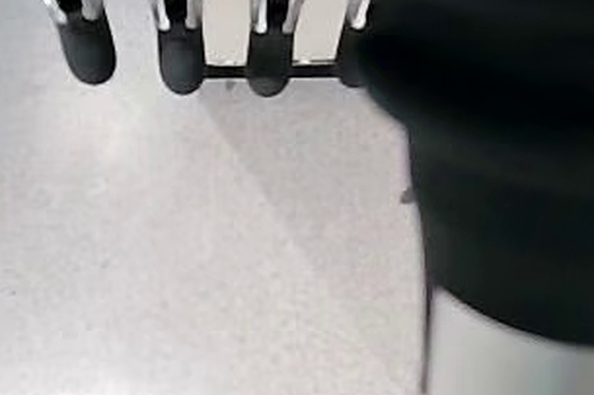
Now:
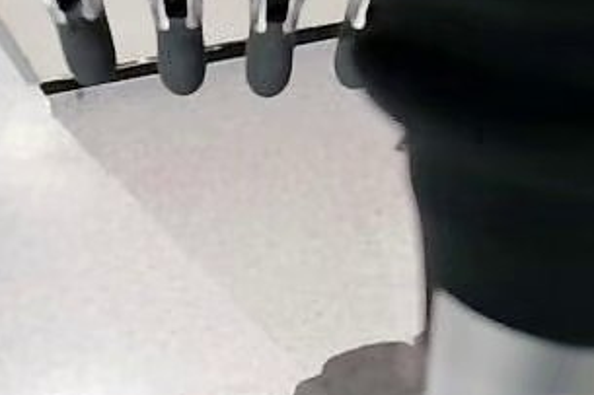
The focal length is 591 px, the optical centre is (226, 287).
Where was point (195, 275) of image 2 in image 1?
[322, 292]
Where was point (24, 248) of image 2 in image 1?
[150, 228]
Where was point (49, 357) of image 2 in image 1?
[157, 344]
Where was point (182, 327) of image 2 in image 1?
[299, 344]
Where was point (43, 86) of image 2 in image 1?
hidden
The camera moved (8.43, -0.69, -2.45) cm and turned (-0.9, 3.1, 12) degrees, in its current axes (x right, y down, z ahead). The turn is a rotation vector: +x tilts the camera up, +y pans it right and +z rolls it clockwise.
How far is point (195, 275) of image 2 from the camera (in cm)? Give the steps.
In image 1: (322, 292)
Lens distortion: small
With the camera's turn undone = (322, 292) rotated by (0.9, -3.1, -12) degrees = (288, 266)
Parallax in x = 288 - 195 = 93 px
Pixels from centre = 288 - 226 = 62 px
Depth = (focal length * move right - pixels from centre * move ahead) / parallax = (591 * 8.43 - 62 * (-2.45)) / 93 = (4982.13 - (-151.9)) / 93 = 5134.03 / 93 = 55.2 cm
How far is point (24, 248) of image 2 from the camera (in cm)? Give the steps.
In image 1: (150, 228)
Lens distortion: small
With the camera's turn undone = (150, 228) rotated by (0.9, -3.1, -12) degrees = (106, 239)
Parallax in x = 106 - 24 = 82 px
Pixels from centre = 106 - 226 = -120 px
Depth = (focal length * move right - pixels from centre * move ahead) / parallax = (591 * 8.43 - (-120) * (-2.45)) / 82 = (4982.13 - 294) / 82 = 4688.13 / 82 = 57.2 cm
